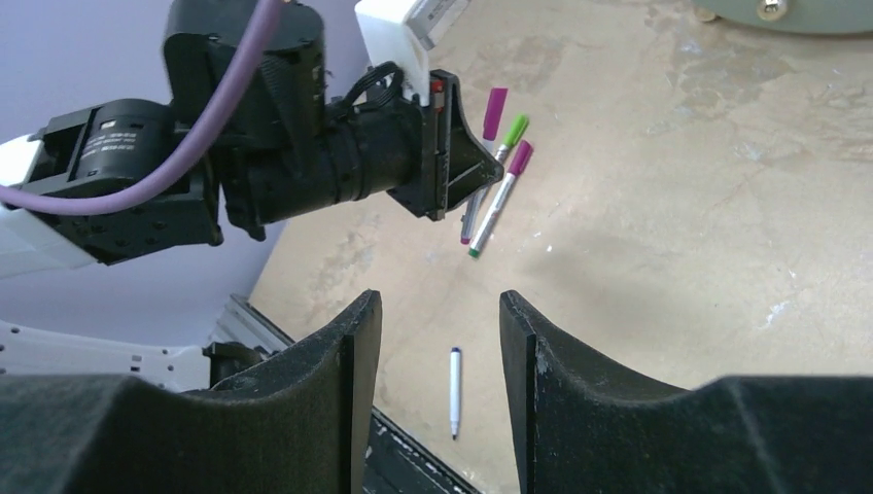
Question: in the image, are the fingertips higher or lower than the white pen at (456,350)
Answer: higher

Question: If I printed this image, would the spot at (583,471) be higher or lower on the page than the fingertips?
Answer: lower

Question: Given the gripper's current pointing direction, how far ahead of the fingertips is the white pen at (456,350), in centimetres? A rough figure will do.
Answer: 13

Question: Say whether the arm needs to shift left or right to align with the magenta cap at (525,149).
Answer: right

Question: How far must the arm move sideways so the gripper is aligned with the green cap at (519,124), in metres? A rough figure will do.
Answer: right 0.09

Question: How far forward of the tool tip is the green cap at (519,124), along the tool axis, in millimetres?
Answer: 351

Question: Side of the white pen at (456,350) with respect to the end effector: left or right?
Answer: right

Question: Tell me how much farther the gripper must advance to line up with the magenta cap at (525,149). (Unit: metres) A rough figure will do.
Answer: 0.31

